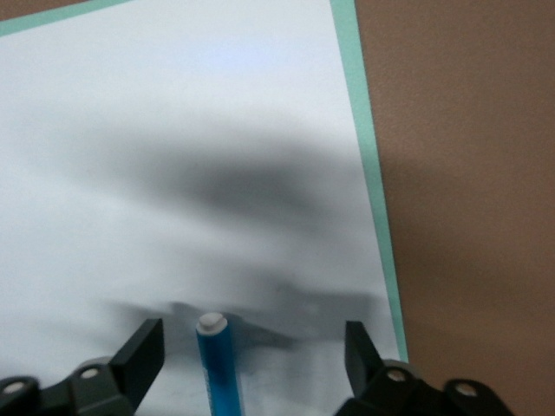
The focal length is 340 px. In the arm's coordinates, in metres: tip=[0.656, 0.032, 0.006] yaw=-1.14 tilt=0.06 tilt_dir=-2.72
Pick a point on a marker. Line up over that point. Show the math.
Marker: at (217, 372)
Where the gripper would land: (258, 325)
Error right in the image ≈ -0.020 m
Error up in the image ≈ -0.019 m
Image right, in the arm's axes = (cos(yaw), sin(yaw)) = (cos(-1.14), sin(-1.14)) = (0.418, -0.909)
Image up, in the arm's axes = (-sin(yaw), cos(yaw)) = (0.909, 0.418)
Move = error right × image right + error up × image up = -0.020 × (0.418, -0.909) + (-0.019) × (0.909, 0.418) = (-0.026, 0.010) m
Target = tip + move = (0.656, 0.032) + (-0.026, 0.010) = (0.630, 0.042) m
Distance to move = √((-0.026)² + 0.010²) = 0.028 m
Lined up already (within 0.02 m)? 0.028 ≥ 0.02, so no
